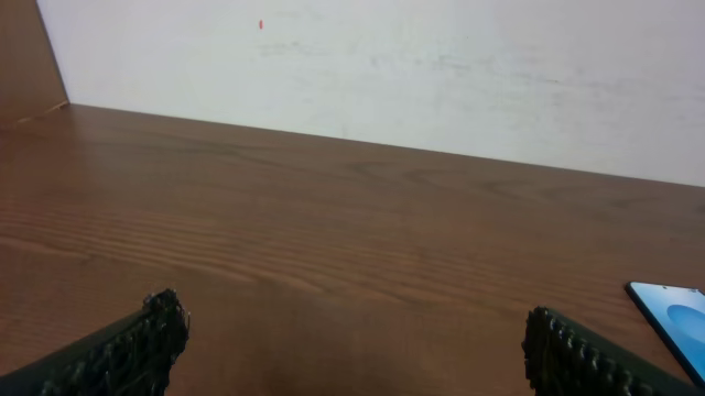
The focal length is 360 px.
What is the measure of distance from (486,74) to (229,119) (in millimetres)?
425

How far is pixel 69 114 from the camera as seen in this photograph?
22.99 inches

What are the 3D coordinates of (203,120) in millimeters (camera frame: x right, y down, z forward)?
(-263, -136, 618)

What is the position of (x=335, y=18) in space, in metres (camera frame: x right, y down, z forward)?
(-0.029, -0.264, 0.522)

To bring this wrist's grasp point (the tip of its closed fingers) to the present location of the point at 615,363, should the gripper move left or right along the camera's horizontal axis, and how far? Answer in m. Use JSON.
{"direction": "right", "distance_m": 0.049}

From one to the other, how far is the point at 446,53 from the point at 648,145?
0.377 metres

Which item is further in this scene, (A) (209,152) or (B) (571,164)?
(B) (571,164)

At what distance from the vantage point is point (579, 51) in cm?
52.3

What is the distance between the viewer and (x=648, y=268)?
1.305 feet

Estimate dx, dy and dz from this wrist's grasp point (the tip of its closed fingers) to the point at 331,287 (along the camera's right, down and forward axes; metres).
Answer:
(-0.021, 0.047, 0.228)

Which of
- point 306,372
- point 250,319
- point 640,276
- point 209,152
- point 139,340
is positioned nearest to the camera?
point 139,340

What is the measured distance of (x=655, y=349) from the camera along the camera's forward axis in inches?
11.87

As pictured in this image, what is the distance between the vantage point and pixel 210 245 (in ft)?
1.153

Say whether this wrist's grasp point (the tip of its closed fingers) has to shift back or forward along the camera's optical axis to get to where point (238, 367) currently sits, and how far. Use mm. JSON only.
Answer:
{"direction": "forward", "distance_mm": 153}

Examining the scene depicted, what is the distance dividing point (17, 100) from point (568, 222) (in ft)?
2.659

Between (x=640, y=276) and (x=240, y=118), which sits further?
(x=240, y=118)

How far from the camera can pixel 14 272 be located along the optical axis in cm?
29.7

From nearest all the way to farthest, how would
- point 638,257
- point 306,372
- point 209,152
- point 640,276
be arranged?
point 306,372
point 640,276
point 638,257
point 209,152

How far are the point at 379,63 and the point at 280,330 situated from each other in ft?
1.391

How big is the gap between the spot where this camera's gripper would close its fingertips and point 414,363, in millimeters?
199

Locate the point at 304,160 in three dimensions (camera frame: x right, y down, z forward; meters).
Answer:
(-0.075, -0.057, 0.535)

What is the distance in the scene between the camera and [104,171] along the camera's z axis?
1.465 feet

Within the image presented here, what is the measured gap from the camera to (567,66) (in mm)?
534

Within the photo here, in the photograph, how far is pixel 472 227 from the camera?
0.430m

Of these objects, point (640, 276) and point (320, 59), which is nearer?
point (640, 276)

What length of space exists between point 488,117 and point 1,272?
61.7 cm

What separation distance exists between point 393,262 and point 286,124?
35.0cm
